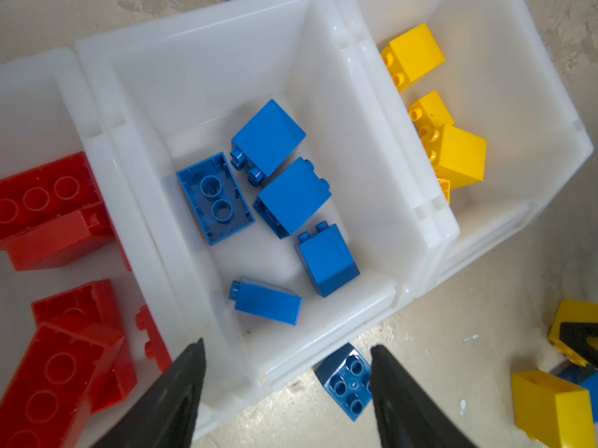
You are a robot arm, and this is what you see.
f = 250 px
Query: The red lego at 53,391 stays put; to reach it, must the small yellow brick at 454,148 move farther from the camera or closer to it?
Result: closer
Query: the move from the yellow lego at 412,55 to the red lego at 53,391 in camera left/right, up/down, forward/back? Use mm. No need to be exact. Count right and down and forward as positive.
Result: [-201, 190, -75]
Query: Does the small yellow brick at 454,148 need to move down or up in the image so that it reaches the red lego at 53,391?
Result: down
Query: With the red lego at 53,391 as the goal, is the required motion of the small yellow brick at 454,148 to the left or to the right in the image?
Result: left
